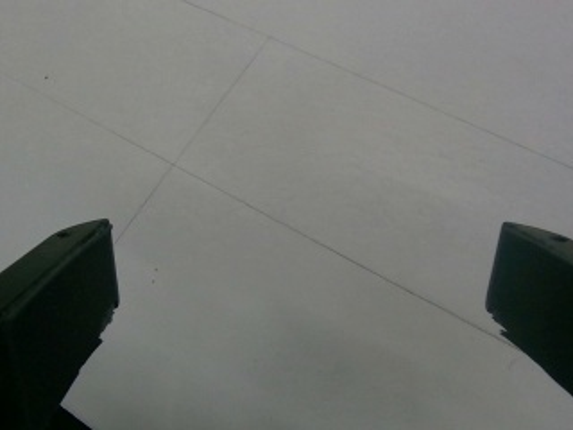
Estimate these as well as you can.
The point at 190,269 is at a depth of 167 mm.
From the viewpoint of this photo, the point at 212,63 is 208 mm away.
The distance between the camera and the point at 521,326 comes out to 89 mm.
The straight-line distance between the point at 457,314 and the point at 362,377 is 48 mm.
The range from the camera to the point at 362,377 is 155 mm.
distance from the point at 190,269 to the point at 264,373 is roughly 53 mm
